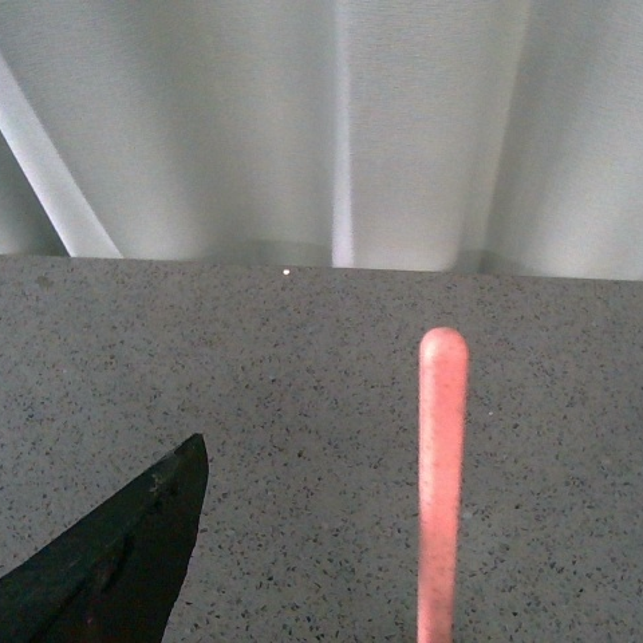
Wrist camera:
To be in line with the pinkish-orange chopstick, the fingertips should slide 0.4cm right.
